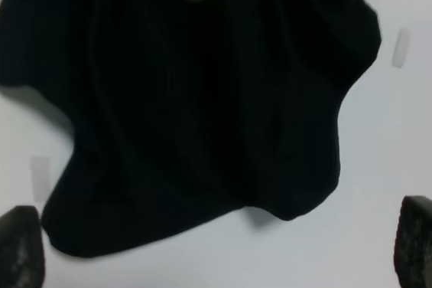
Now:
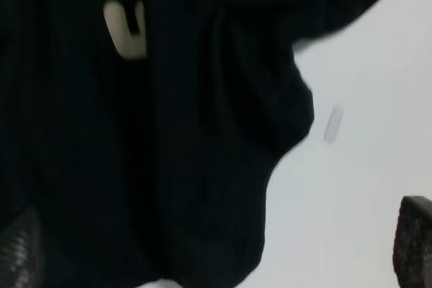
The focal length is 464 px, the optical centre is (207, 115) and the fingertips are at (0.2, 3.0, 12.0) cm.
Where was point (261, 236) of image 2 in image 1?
[336, 161]
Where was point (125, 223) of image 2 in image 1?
[207, 156]
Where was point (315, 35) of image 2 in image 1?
out of view
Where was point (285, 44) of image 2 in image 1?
out of view
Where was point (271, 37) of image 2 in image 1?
out of view
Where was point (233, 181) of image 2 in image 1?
[304, 109]
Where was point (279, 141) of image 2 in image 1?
[347, 67]
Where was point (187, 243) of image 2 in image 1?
[267, 169]
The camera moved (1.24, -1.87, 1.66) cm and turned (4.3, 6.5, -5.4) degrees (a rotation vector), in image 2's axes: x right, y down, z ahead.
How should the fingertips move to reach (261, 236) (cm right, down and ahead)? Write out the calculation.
Same point in image 1: (336, 161)
Lens distortion: small
Without the rotation = (336, 161) rotated by (-4.3, -6.5, 5.4) degrees = (276, 204)
Disparity in y = 204 - 236 = -32 px
Pixels from centre = 204 - 115 = 89 px
Depth = (focal length * move down - pixels from centre * move ahead) / disparity = (464 * (-1.87) - 89 * 1.66) / (-32) = (-867.68 - 147.74) / (-32) = -1015.42 / (-32) = 31.7 cm
Right of the camera = (x - centre x) * depth / focal length = (261 - 207) * 31.7 / 464 = 3.7 cm
Down from the camera = (y - centre y) * depth / focal length = (236 - 115) * 31.7 / 464 = 8.3 cm
Offset = (right, down, depth) - fingertips = (3.7, 8.3, 31.7) - (0.2, 3.0, 12.0) = (3.5, 5.3, 19.7) cm
Between the fingers? no
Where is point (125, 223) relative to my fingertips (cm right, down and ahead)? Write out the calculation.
Same point in image 1: (207, 156)
Lens distortion: small
Without the rotation = (207, 156) rotated by (-4.3, -6.5, 5.4) degrees = (148, 189)
Disparity in y = 189 - 223 = -34 px
Pixels from centre = 189 - 115 = 74 px
Depth = (focal length * move down - pixels from centre * move ahead) / disparity = (464 * (-1.87) - 74 * 1.66) / (-34) = (-867.68 - 122.84) / (-34) = -990.52 / (-34) = 29.1 cm
Right of the camera = (x - centre x) * depth / focal length = (125 - 207) * 29.1 / 464 = -5.1 cm
Down from the camera = (y - centre y) * depth / focal length = (223 - 115) * 29.1 / 464 = 6.8 cm
Offset = (right, down, depth) - fingertips = (-5.1, 6.8, 29.1) - (0.2, 3.0, 12.0) = (-5.3, 3.8, 17.1) cm
Between the fingers? no
